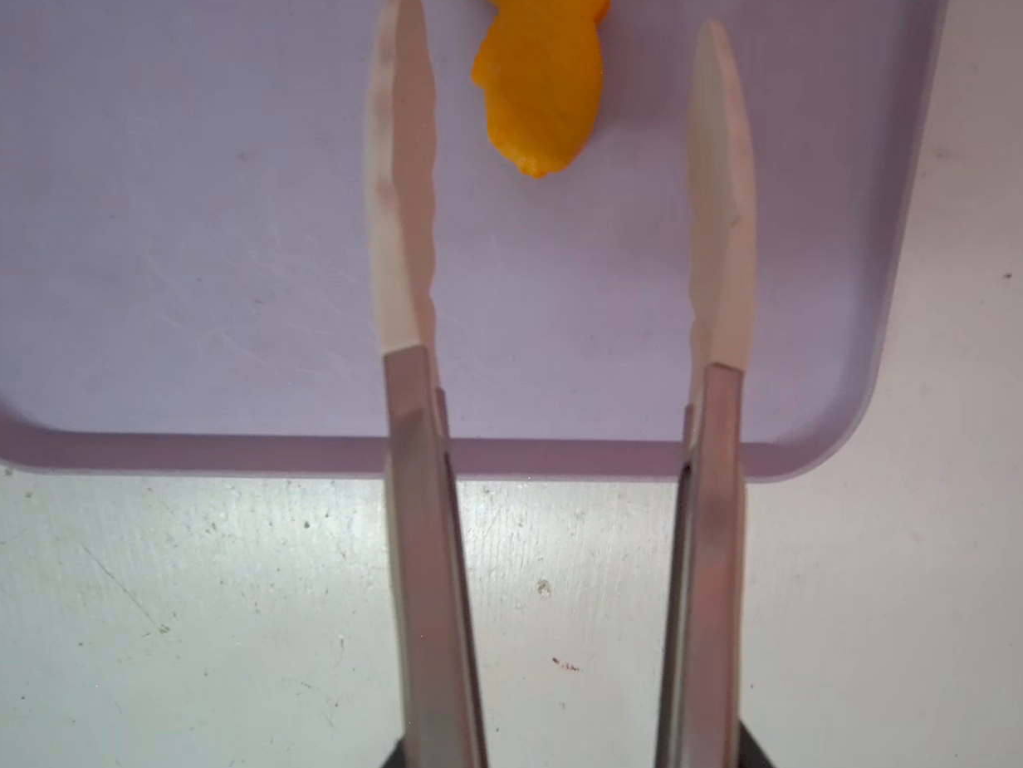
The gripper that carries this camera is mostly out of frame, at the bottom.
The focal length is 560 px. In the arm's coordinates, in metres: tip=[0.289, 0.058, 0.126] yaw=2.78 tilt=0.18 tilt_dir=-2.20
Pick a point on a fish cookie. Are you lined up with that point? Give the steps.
Fish cookie: at (543, 94)
Spot straight below the gripper: (573, 484)
Error right in the image ~ -0.009 m
Error up in the image ~ 0.113 m
Image right, in the arm's axes = (cos(yaw), sin(yaw)) = (cos(2.78), sin(2.78)) = (-0.935, 0.354)
Image up, in the arm's axes = (-sin(yaw), cos(yaw)) = (-0.354, -0.935)
Move = error right * image right + error up * image up = -0.009 * (-0.935, 0.354) + 0.113 * (-0.354, -0.935) = (-0.032, -0.109) m
Goal = tip + move = (0.289, 0.058) + (-0.032, -0.109) = (0.257, -0.051) m
Distance to move = sqrt((-0.032)**2 + (-0.109)**2) = 0.114 m
Lined up (within 0.02 m)? 0.114 >= 0.02, so no
